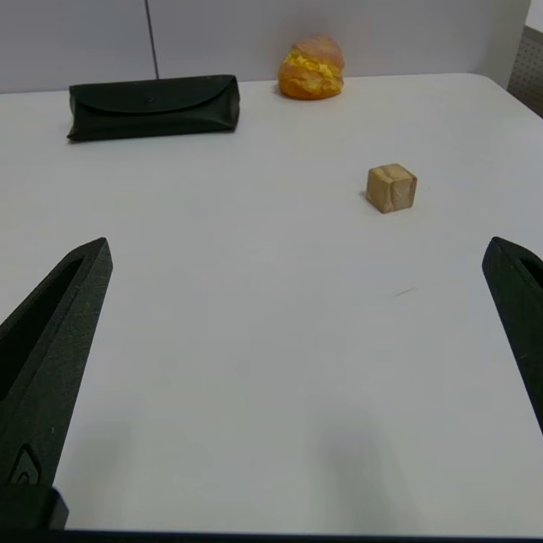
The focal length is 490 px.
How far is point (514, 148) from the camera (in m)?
0.431
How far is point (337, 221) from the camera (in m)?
0.348
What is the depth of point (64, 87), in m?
0.609
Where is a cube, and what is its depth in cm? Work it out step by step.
Pixel: (392, 187)
Edges: (366, 188), (415, 188)
Span in pixels = 415 - 366 = 49 px
Actual span ~ 3.5 cm
Depth = focal length * actual span / span in pixels = 490 * 3.5 / 49 = 35.0 cm
